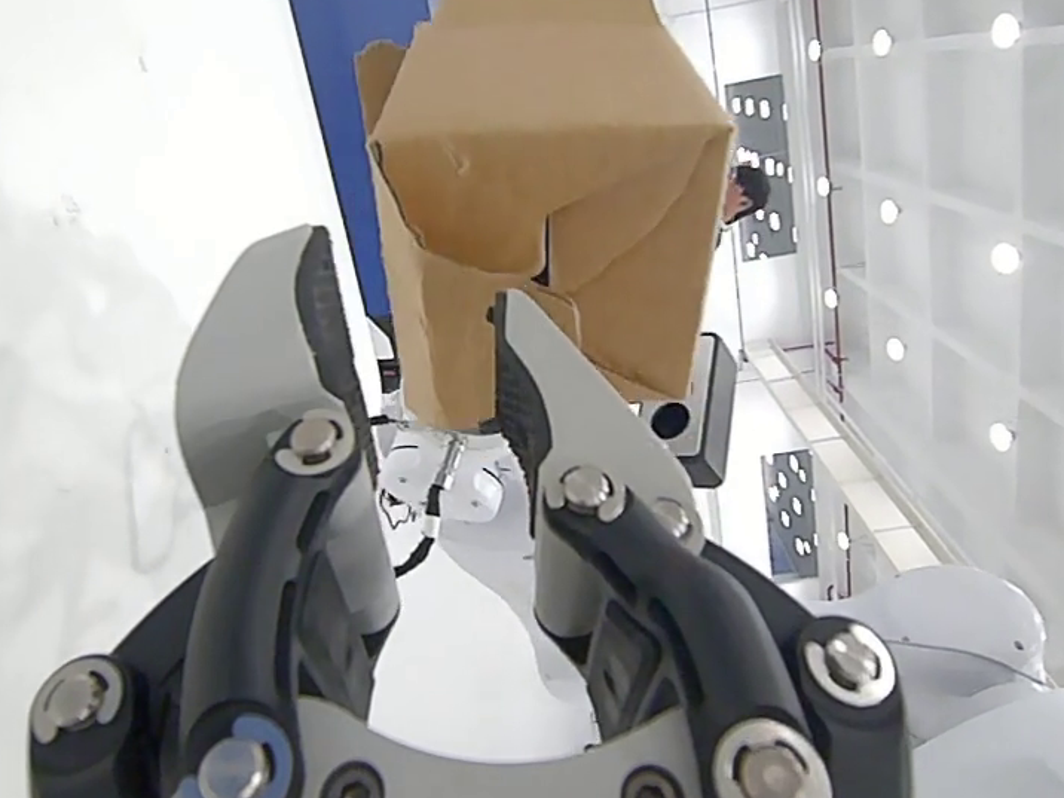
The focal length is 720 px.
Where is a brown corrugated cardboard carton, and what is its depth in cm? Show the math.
Pixel: (547, 141)
Edge pixels: (380, 218), (725, 170)
Size in the image = sqrt((725 - 380)^2 + (218 - 170)^2) = 348 px
Physical size: about 8.0 cm
Depth = focal length * physical size / size in the image = 720 * 8.0 / 348 = 16.6 cm
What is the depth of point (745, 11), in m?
6.908
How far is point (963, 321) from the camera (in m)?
5.426
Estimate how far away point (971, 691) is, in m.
0.464
